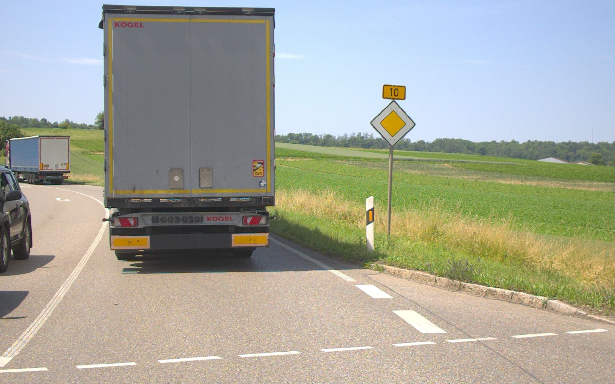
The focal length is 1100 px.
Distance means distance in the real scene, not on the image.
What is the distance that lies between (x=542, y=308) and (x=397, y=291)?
2535 mm

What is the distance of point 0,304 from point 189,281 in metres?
3.31

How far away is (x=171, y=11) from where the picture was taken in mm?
15744

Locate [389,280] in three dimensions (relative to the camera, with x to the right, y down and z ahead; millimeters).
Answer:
(1196, 1303, 15529)

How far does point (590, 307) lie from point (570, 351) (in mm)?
2076

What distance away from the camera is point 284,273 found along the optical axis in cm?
1647

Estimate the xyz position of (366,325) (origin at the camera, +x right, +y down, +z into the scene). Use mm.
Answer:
(625, 1397, 11235)

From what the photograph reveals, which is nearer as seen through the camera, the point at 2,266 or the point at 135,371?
the point at 135,371

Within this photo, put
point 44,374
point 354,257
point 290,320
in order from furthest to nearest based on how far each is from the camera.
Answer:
1. point 354,257
2. point 290,320
3. point 44,374

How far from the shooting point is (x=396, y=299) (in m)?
13.4

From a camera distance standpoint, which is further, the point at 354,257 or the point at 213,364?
the point at 354,257

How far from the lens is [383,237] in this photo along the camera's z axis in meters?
21.8

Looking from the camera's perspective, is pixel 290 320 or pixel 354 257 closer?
pixel 290 320

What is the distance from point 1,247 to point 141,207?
2.63 metres

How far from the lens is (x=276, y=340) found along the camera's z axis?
33.6ft

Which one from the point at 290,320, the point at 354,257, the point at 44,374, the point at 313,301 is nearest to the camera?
the point at 44,374

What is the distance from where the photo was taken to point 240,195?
627 inches

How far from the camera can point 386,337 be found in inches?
408

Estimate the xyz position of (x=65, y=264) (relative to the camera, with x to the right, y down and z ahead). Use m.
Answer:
(-4.04, 1.27, 18.46)

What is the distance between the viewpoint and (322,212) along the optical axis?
32.8 m

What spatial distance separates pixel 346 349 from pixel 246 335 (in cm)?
117

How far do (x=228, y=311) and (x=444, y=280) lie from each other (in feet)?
11.8

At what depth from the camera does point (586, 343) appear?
10.2 m
